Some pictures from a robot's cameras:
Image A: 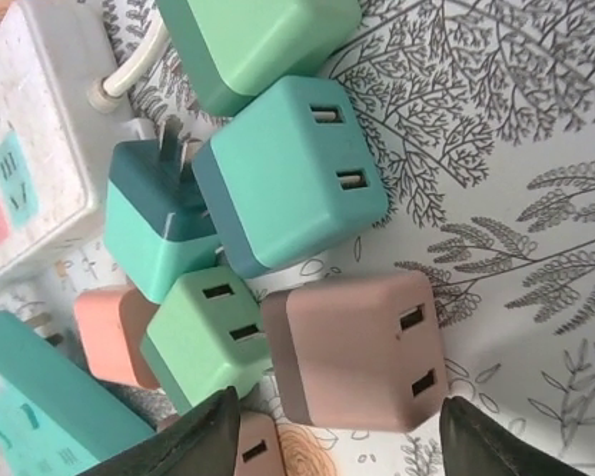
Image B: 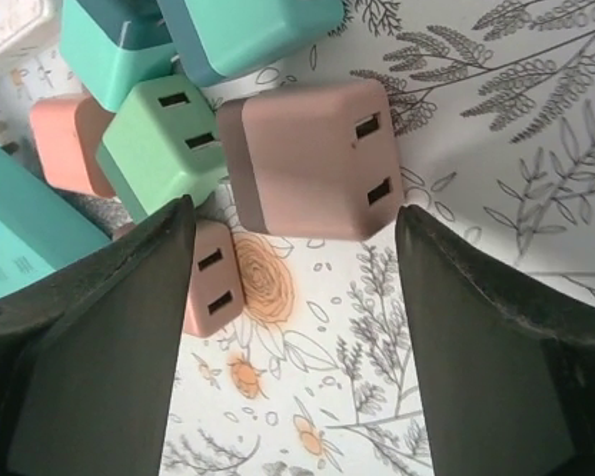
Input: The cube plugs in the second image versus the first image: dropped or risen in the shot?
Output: risen
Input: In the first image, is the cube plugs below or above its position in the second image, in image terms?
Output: below
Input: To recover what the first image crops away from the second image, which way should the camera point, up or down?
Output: down
